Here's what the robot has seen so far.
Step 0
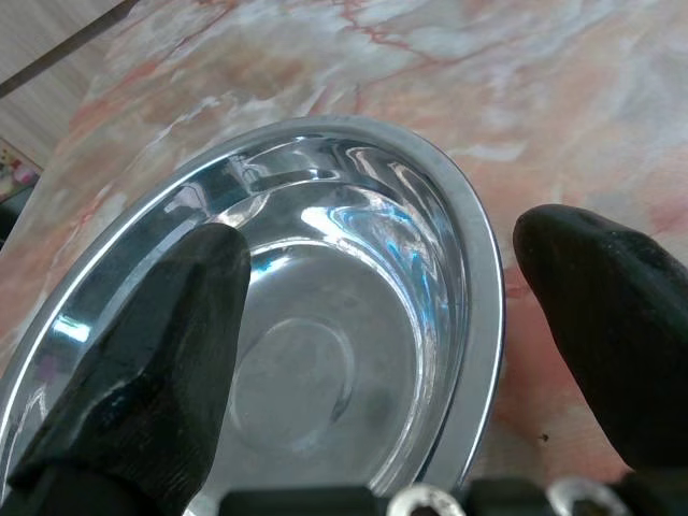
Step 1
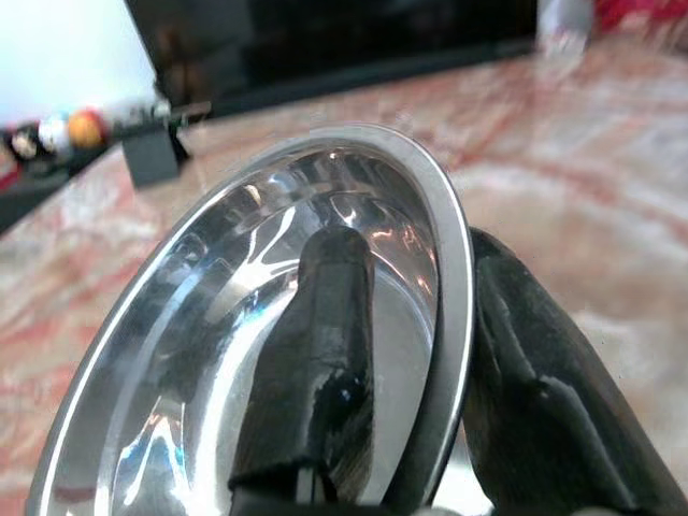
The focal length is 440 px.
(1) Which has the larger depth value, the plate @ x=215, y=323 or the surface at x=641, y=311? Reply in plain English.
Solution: The surface at x=641, y=311 is deeper.
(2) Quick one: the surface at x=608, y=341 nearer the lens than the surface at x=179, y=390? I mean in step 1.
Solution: Nope.
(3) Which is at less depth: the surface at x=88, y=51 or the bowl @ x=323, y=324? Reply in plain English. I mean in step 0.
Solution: The bowl @ x=323, y=324 is closer.
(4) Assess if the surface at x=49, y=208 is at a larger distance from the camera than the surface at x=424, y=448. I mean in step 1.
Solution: Yep.
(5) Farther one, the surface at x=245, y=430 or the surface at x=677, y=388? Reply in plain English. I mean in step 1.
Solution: The surface at x=677, y=388 is further.
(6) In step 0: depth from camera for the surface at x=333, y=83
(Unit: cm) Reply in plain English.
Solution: Depth: 25.7 centimetres.
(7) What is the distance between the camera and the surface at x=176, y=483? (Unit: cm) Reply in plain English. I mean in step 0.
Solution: Depth: 6.3 centimetres.
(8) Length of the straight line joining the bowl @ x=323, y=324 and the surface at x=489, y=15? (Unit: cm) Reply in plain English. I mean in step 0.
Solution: The distance is about 18.7 centimetres.
